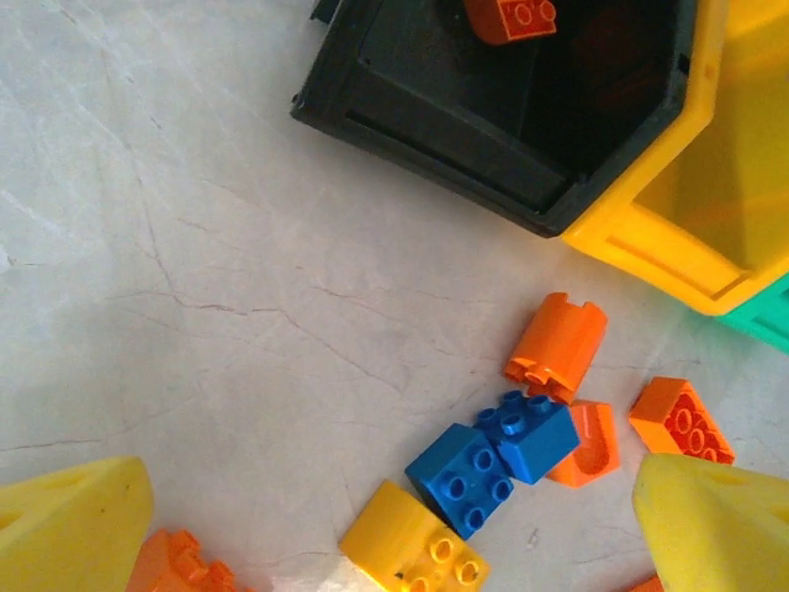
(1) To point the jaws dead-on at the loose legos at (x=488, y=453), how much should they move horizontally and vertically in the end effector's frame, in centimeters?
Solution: 4.0 right, 6.9 down
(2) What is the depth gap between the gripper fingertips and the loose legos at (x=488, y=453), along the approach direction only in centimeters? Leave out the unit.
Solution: 7.9
